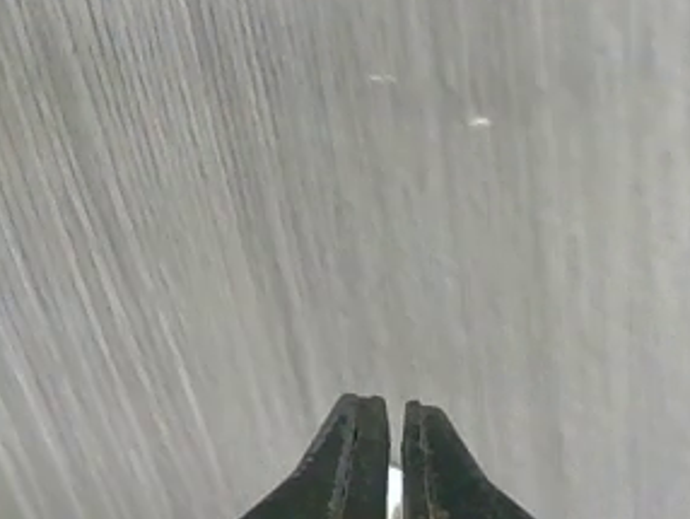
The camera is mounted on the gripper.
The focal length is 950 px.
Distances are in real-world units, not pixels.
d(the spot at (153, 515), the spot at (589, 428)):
13.5 cm
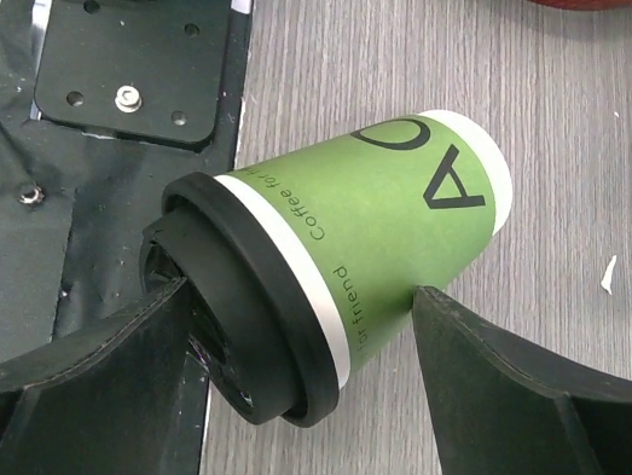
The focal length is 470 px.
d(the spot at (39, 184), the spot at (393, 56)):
17.3 cm
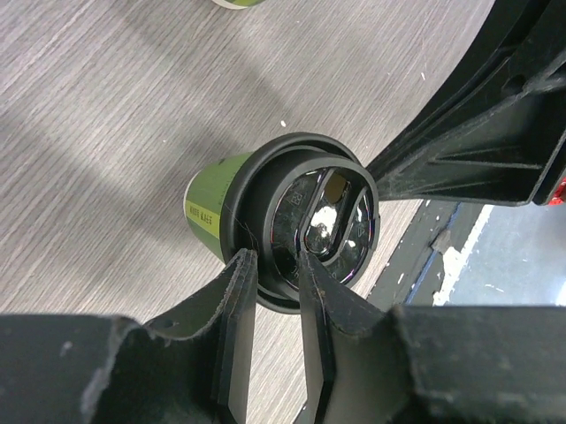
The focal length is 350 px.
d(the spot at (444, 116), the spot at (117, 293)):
22.1 cm
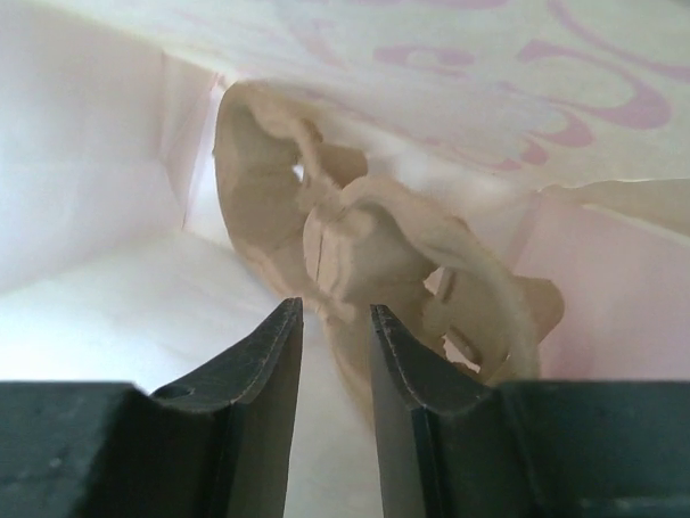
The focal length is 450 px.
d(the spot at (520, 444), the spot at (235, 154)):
21.4 cm
